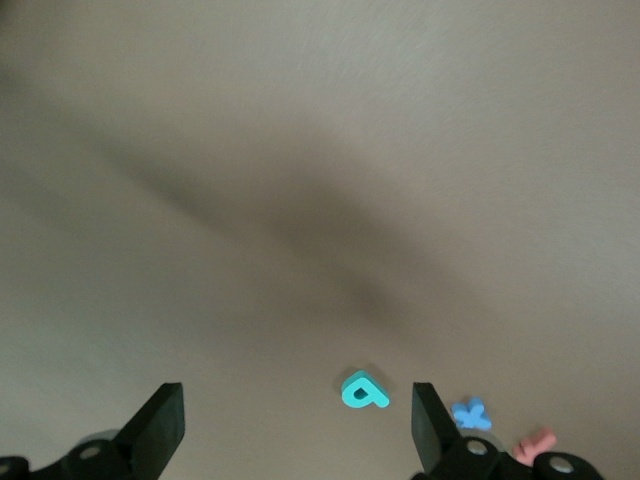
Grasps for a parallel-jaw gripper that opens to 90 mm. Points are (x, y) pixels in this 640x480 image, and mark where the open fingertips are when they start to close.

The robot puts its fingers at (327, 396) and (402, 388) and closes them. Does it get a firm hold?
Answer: Yes

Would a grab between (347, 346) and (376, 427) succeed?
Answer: Yes

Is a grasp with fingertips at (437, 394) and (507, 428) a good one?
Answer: Yes

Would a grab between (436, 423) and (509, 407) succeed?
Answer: Yes

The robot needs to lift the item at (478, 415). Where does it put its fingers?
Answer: [[446, 424], [498, 404]]

